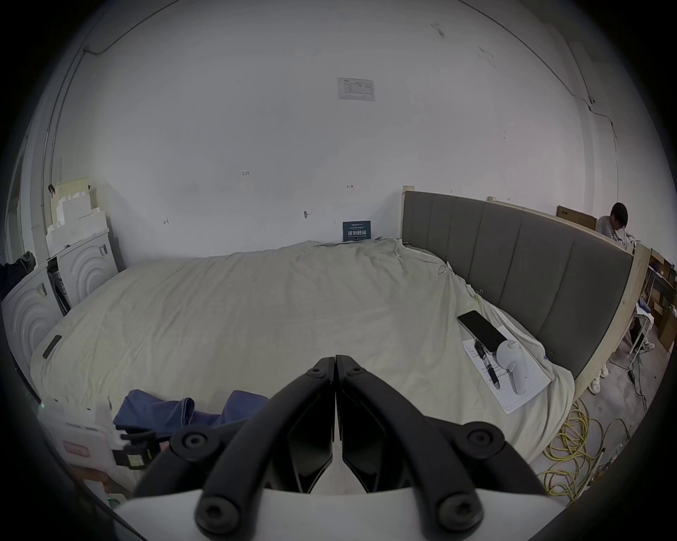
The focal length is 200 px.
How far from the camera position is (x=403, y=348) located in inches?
16.26

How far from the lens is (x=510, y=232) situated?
411 millimetres

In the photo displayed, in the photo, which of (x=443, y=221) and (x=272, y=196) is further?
(x=272, y=196)

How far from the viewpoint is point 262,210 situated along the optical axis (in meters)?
1.109

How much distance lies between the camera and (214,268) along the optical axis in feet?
2.866

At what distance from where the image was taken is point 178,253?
3.621 feet

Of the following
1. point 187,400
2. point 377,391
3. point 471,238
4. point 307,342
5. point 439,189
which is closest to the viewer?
point 377,391

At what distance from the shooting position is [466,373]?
322 mm

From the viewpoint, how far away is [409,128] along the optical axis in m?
1.018

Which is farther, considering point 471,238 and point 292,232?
point 292,232

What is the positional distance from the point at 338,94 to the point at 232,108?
0.639 metres

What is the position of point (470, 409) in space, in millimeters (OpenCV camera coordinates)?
(235, 247, 250)

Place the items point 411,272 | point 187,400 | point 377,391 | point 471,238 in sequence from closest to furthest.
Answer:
1. point 377,391
2. point 187,400
3. point 471,238
4. point 411,272

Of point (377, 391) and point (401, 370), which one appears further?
point (401, 370)

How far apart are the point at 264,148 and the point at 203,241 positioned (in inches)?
27.79

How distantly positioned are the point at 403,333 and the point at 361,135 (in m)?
1.111

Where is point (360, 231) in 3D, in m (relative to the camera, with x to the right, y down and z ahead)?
(0.139, -0.254, 1.252)

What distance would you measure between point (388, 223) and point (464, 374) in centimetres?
107.3

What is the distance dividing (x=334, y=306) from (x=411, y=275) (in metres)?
0.325

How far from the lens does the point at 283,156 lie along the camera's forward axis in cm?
100.6

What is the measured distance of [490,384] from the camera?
0.927 feet

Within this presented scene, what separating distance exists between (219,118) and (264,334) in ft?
4.092

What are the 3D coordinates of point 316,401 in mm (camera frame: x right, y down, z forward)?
(-9, 51, 68)
